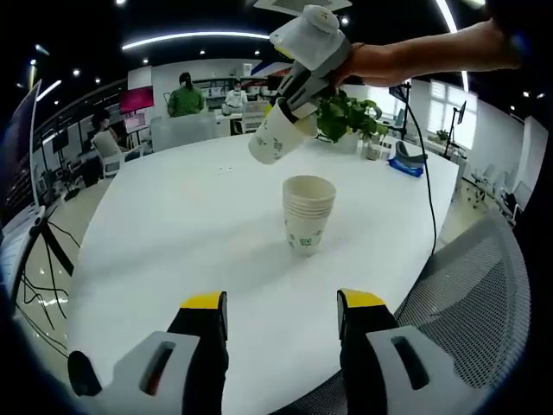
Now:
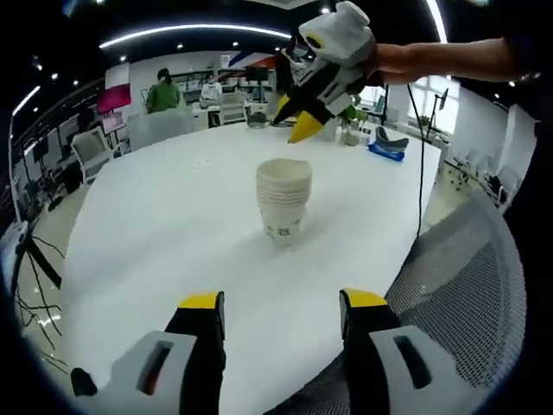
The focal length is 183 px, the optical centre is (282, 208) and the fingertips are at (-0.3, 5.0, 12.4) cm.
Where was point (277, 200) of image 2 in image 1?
[301, 211]
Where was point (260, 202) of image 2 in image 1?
[285, 212]
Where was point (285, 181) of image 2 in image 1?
[309, 195]
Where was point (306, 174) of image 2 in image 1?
[330, 190]
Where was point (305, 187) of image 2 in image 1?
[328, 201]
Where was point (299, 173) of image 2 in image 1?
[323, 189]
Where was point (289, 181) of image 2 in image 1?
[313, 196]
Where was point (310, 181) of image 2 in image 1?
[333, 197]
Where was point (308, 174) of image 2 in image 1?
[331, 190]
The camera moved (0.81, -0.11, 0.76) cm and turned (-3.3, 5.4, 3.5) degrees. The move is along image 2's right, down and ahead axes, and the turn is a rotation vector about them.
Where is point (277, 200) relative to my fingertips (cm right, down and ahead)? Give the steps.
Match in image 1: (301, 211)
Lens distortion: small
Without the rotation = (301, 211) rotated by (3.3, -5.4, -3.5) degrees = (284, 200)
Shift in x = 284 − 277 = 7 px, too small to triangulate
Estimated depth ≈ 22.8 cm
Right of the camera = (x − centre x) × depth / focal length = (277 − 282) × 22.8 / 183 = -0.6 cm
Down from the camera = (y − centre y) × depth / focal length = (200 − 208) × 22.8 / 183 = -1.0 cm
Offset = (right, down, depth) − fingertips = (-0.6, -1.0, 22.8) − (-0.3, 5.0, 12.4) = (-0.3, -6.0, 10.4) cm
Would the fingertips close on that exact spot? no
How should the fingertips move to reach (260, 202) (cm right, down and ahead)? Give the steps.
Match in image 1: (285, 212)
Lens distortion: small
Without the rotation = (285, 212) rotated by (3.3, -5.4, -3.5) degrees = (268, 202)
Shift in x = 268 − 260 = 8 px, too small to triangulate
Estimated depth ≈ 24.5 cm
Right of the camera = (x − centre x) × depth / focal length = (260 − 282) × 24.5 / 183 = -2.9 cm
Down from the camera = (y − centre y) × depth / focal length = (202 − 208) × 24.5 / 183 = -0.8 cm
Offset = (right, down, depth) − fingertips = (-2.9, -0.8, 24.5) − (-0.3, 5.0, 12.4) = (-2.6, -5.8, 12.1) cm
Would the fingertips close on that exact spot? no
